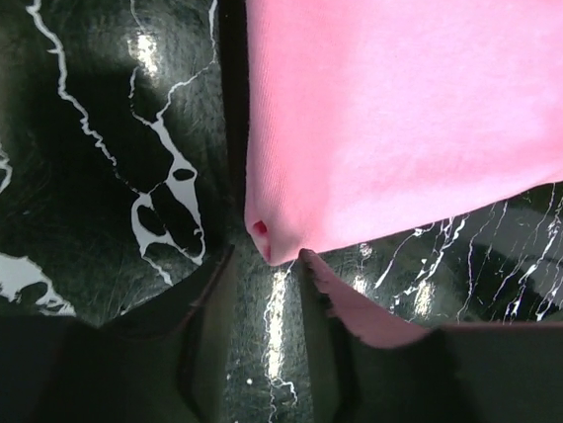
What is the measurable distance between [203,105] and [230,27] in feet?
0.08

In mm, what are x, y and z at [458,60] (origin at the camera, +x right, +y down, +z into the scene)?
(69, -59, 151)

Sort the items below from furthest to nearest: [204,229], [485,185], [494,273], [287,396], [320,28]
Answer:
1. [494,273]
2. [287,396]
3. [485,185]
4. [204,229]
5. [320,28]

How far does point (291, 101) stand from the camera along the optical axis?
0.12m

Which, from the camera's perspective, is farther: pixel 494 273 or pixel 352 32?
pixel 494 273

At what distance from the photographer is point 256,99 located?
0.12 m

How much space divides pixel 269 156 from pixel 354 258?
0.09 meters

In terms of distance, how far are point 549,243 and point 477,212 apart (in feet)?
0.41

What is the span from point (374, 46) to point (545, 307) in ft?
1.20

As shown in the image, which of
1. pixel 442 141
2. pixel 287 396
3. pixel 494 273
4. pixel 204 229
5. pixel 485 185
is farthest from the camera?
pixel 494 273

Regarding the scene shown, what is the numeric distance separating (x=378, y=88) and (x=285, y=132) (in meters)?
0.04

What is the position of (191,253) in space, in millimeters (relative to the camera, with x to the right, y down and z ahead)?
(-35, 16, 146)

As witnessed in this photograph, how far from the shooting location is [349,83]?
0.13 m

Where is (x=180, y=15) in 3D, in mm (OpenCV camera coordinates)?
(-29, -57, 110)

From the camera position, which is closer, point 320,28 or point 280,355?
point 320,28

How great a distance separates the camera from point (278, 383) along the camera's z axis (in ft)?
0.69

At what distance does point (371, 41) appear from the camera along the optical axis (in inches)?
5.00

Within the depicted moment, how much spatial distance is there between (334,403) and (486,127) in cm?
14.6

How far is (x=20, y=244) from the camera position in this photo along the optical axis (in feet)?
0.37

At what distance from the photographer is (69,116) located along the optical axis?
0.348ft

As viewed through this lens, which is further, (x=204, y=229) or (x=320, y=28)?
(x=204, y=229)

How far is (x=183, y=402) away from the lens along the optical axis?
7.7 cm

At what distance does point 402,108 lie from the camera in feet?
0.48
